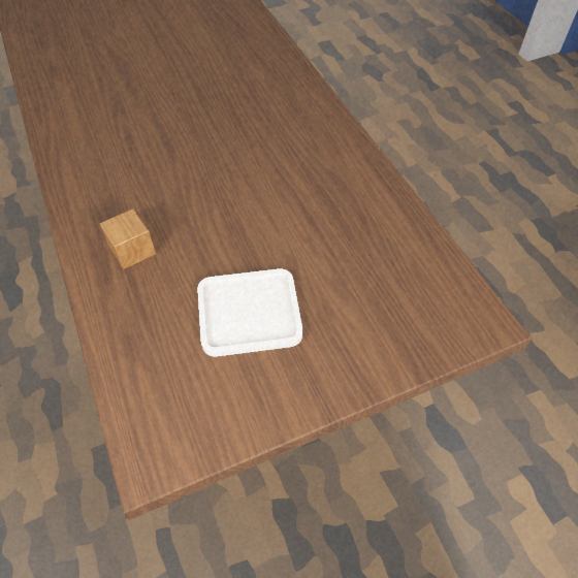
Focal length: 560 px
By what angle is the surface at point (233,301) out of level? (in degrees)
0
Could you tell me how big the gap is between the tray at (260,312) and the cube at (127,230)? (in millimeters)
86
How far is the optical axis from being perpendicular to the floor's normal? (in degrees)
54
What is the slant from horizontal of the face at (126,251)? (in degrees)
90
